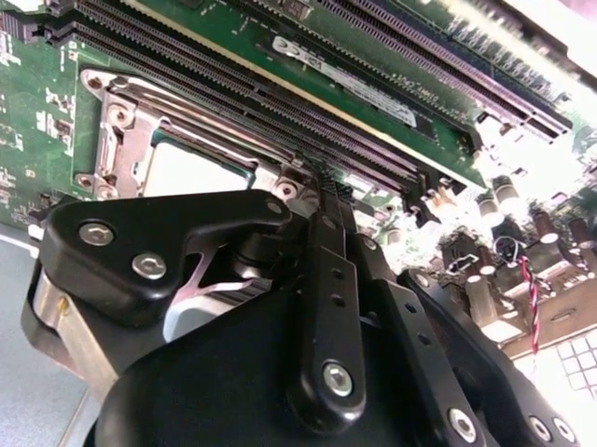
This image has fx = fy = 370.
Of the spot at pixel (565, 130) and the spot at pixel (263, 342), which is a longer way from the camera?
1. the spot at pixel (263, 342)
2. the spot at pixel (565, 130)
-> 2
The spot at pixel (107, 55) is it farther from camera than the spot at pixel (72, 268)?
1. Yes
2. No
-> 1
The spot at pixel (565, 130) and the spot at pixel (72, 268): distance?
1. 77 cm
2. 25 cm
3. 14 cm
4. 44 cm
-> 3
Distance, the spot at pixel (198, 342) to the spot at pixel (100, 209)?
1. 6 cm
2. 4 cm
3. 20 cm
4. 11 cm
-> 2
